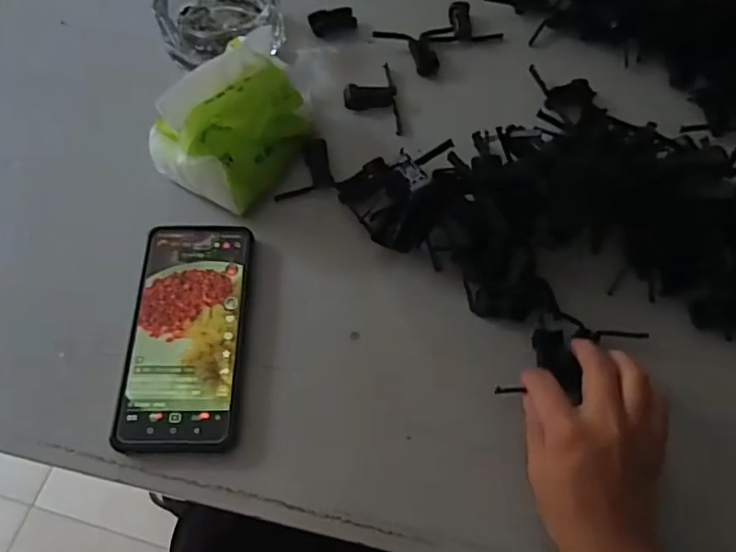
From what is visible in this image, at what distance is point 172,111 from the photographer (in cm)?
40.0

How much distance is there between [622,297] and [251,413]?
0.30 m

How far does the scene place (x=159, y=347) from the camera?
39.3cm

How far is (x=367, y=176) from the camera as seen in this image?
466 mm

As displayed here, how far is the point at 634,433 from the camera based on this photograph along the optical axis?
337mm

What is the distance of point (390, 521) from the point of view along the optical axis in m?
0.36

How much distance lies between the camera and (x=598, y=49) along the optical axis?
22.45 inches

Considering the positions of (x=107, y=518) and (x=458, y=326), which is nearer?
(x=458, y=326)

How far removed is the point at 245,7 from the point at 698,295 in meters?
0.50

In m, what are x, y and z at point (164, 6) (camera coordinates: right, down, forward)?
(-0.191, -0.253, 0.525)

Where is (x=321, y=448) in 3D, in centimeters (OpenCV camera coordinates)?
(-3.2, 11.8, 38.2)

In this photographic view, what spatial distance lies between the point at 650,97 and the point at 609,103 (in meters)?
0.05

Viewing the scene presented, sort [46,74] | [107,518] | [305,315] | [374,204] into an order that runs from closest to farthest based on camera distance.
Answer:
[305,315], [374,204], [46,74], [107,518]

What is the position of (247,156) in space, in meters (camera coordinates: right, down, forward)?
(-0.095, -0.094, 0.443)

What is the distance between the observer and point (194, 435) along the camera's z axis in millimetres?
369

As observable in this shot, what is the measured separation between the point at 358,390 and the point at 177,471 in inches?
5.18

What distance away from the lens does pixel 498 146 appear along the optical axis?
1.554 ft

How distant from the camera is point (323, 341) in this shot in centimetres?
41.5

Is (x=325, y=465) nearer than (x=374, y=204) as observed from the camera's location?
Yes

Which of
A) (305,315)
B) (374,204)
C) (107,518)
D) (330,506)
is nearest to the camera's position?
(330,506)

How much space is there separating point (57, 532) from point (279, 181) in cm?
71.4

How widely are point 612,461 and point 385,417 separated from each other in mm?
146
